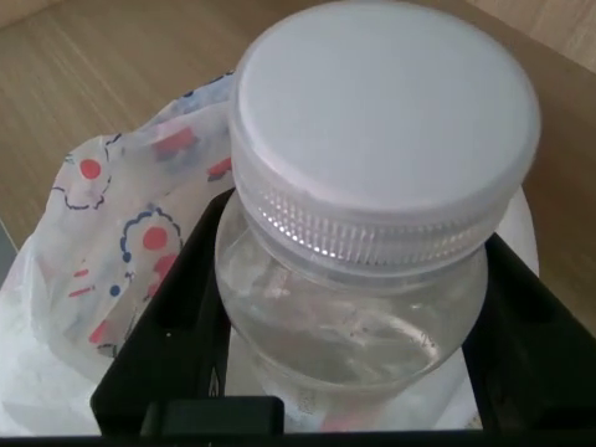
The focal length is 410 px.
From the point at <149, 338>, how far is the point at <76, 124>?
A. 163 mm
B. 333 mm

B

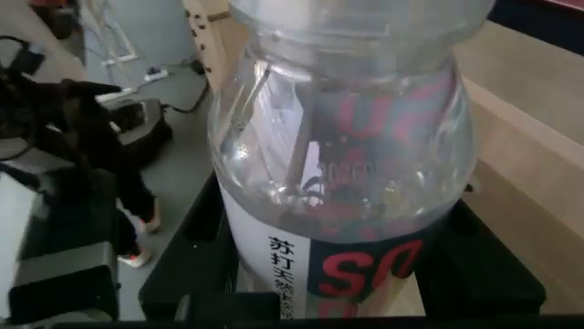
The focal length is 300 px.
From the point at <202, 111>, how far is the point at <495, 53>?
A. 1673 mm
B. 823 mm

A

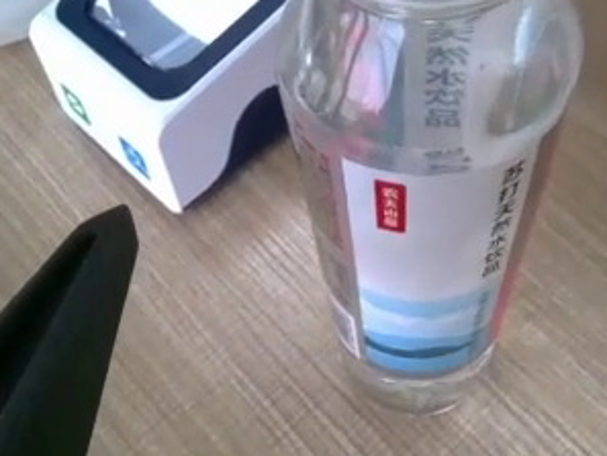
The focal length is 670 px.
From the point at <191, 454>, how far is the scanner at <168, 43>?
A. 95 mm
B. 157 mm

B

